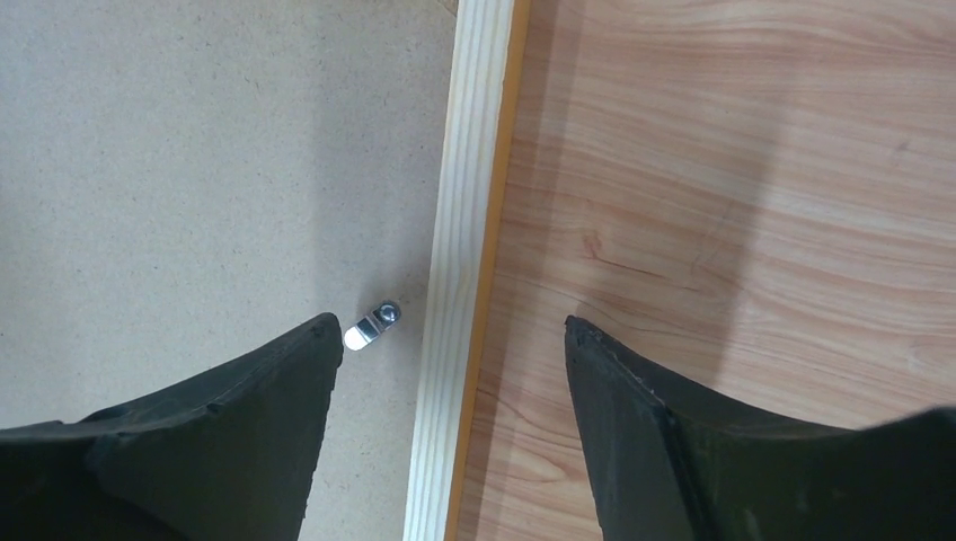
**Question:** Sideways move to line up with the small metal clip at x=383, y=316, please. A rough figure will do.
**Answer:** 2 centimeters left.

